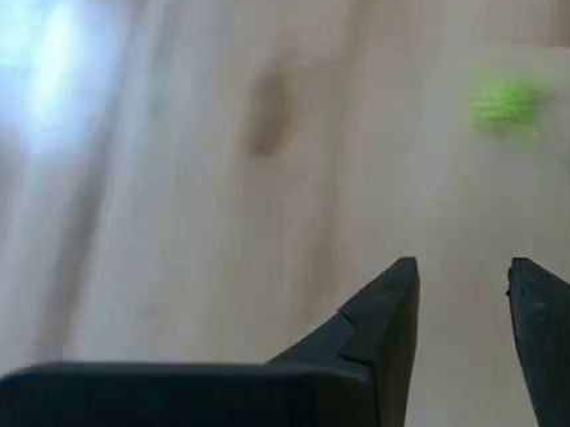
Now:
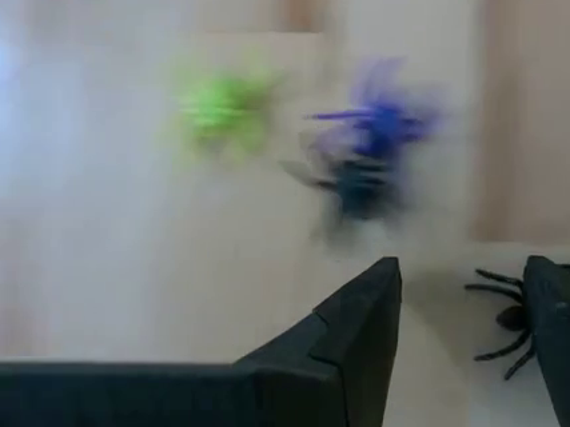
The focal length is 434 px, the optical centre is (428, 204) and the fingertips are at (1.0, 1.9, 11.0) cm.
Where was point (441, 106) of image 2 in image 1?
out of view
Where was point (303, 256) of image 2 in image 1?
out of view
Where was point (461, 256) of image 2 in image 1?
out of view
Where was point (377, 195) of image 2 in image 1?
out of view
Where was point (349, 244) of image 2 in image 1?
out of view
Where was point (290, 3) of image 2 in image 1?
[567, 22]
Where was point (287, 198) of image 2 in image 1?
[560, 186]
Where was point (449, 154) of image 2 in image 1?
out of view
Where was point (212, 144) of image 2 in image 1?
[498, 135]
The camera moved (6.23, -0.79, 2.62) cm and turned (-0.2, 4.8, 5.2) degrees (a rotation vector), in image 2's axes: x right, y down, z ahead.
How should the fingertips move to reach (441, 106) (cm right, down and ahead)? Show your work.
Match in image 1: out of view, so can't triangulate
Estimated depth ≈ 10.5 cm
Right of the camera = (x - centre x) * depth / focal length = (441 - 428) * 10.5 / 434 = 0.3 cm
Down from the camera = (y - centre y) * depth / focal length = (106 - 204) * 10.5 / 434 = -2.4 cm
From the fingertips = (right, down, depth) - fingertips = (0.3, -2.4, 10.5) - (1.0, 1.9, 11.0) = (-0.7, -4.3, -0.5) cm
Between the fingers? no
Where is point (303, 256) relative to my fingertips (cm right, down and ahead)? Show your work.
Match in image 1: out of view, so can't triangulate
Estimated depth ≈ 10.5 cm
Right of the camera = (x - centre x) * depth / focal length = (303 - 428) * 10.5 / 434 = -3.0 cm
Down from the camera = (y - centre y) * depth / focal length = (256 - 204) * 10.5 / 434 = 1.3 cm
From the fingertips = (right, down, depth) - fingertips = (-3.0, 1.3, 10.5) - (1.0, 1.9, 11.0) = (-4.0, -0.6, -0.5) cm
Between the fingers? maybe
